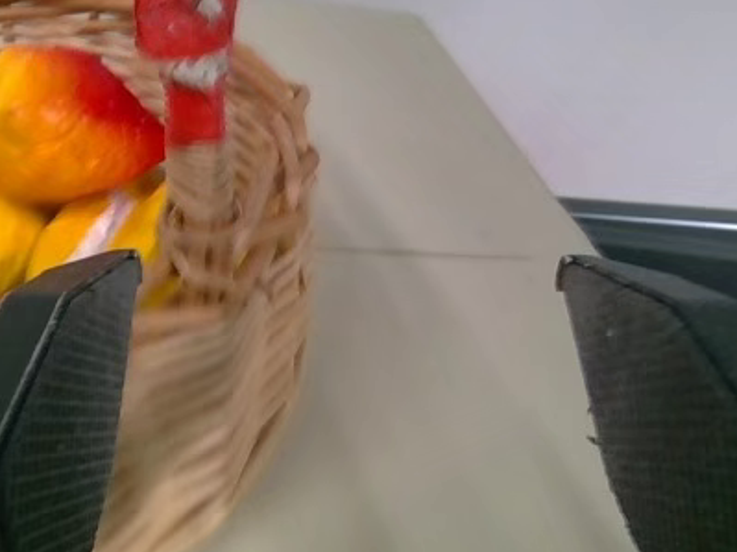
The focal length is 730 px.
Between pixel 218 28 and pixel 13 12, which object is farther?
pixel 13 12

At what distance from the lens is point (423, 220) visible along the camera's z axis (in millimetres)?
372

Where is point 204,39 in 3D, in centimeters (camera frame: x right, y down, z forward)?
(-2.7, -3.9, 11.6)

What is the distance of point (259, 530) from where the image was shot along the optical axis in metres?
0.216

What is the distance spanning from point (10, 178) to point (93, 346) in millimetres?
165

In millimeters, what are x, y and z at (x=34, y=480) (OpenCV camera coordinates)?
(-30, 19, 64)

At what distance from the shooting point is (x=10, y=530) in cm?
5.9

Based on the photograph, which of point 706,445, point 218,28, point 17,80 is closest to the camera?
point 706,445

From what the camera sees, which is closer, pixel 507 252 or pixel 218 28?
pixel 218 28

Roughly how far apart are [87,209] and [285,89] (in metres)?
0.074

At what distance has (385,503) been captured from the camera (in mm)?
235

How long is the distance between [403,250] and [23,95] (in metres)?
0.188

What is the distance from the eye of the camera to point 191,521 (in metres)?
0.180

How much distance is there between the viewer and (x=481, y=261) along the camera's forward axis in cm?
36.0

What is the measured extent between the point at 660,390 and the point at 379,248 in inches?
10.37

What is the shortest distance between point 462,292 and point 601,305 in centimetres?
23.9

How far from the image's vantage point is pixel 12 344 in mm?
67

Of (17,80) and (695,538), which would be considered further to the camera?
(17,80)

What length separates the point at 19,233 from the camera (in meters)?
0.216

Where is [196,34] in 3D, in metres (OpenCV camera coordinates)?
(-0.028, -0.040, 0.115)

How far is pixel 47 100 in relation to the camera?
21.0cm

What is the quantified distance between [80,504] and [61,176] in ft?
0.548

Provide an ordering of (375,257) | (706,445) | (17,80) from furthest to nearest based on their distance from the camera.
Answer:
1. (375,257)
2. (17,80)
3. (706,445)
